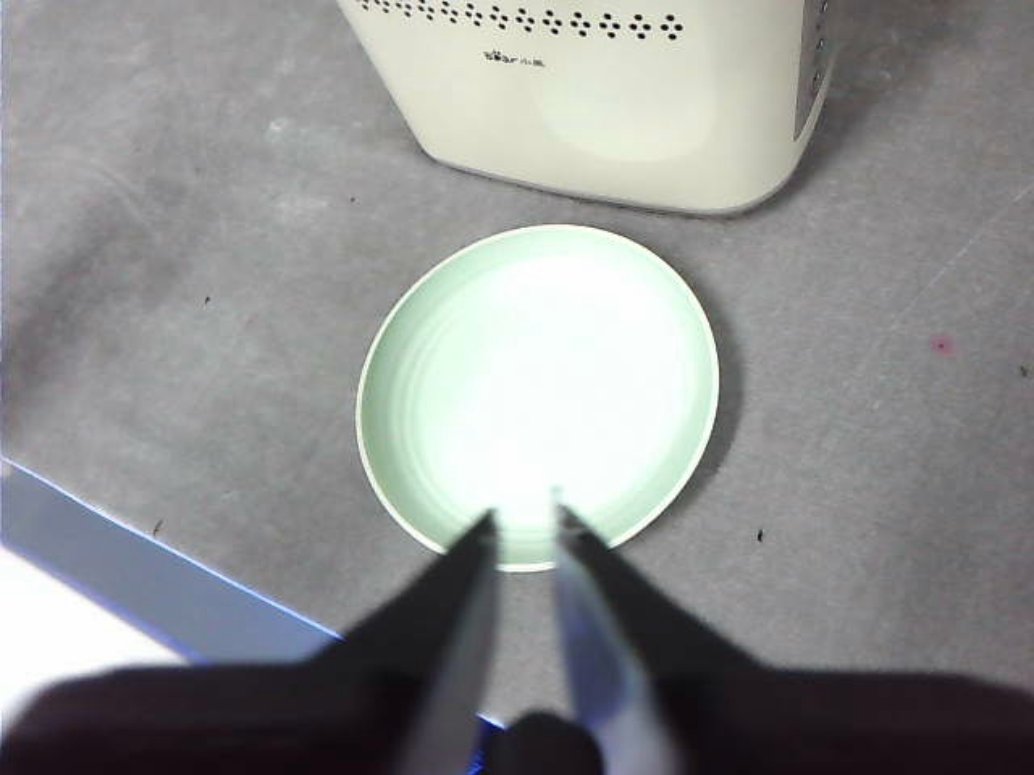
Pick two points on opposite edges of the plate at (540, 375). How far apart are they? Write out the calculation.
Real span: about 19.8 cm
Edge pixels: (360, 455), (712, 337)
Apparent span = sqrt((712 - 360)^2 + (455 - 337)^2) = 371 px
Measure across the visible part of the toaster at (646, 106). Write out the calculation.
Real span: about 23.6 cm
Edge pixels: (398, 106), (819, 106)
Apparent span = 819 - 398 = 421 px
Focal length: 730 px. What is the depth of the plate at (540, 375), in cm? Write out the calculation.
Distance from the camera = focal length * real span / apparent span = 730 * 19.8 / 371 = 39.0 cm
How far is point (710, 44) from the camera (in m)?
0.30
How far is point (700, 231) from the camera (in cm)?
42.6
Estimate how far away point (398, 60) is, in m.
0.39
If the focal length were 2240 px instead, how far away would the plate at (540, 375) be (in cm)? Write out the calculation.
Distance from the camera = focal length * real span / apparent span = 2240 * 19.8 / 371 = 119.5 cm
